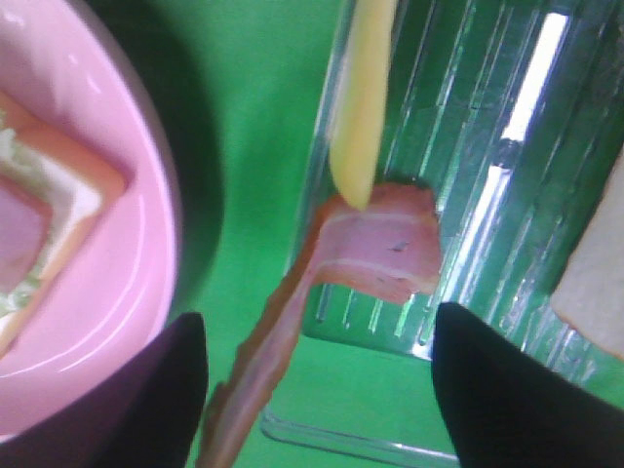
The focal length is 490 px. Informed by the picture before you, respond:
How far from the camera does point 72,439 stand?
0.068 meters

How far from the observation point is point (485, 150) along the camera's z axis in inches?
7.04

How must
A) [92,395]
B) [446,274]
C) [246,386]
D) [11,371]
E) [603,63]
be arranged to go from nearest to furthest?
[92,395], [246,386], [603,63], [446,274], [11,371]

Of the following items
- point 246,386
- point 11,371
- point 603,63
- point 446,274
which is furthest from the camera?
point 11,371

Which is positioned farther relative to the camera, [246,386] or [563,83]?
[563,83]

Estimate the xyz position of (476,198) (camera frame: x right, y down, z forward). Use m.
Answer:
(0.062, -0.007, 0.185)

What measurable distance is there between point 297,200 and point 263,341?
80 millimetres

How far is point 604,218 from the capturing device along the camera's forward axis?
167 millimetres

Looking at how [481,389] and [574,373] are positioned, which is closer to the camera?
[481,389]

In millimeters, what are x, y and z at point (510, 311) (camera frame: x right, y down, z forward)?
(81, 39, 201)

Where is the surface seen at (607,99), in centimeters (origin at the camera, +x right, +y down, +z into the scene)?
(10.2, -4.0, 16.9)

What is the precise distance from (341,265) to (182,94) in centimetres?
8.7

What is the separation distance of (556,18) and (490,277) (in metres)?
0.096

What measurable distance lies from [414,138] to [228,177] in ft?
0.236

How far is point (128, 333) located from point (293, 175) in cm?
9.1

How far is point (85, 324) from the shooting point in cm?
20.9

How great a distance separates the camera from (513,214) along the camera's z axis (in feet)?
0.612

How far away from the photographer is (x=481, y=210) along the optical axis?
0.186m

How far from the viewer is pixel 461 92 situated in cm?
17.2

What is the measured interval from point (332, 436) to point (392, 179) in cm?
13.0

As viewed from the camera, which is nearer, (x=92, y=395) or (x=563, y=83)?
(x=92, y=395)

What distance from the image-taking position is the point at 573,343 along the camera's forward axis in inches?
8.01

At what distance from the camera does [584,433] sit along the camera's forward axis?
0.067 metres
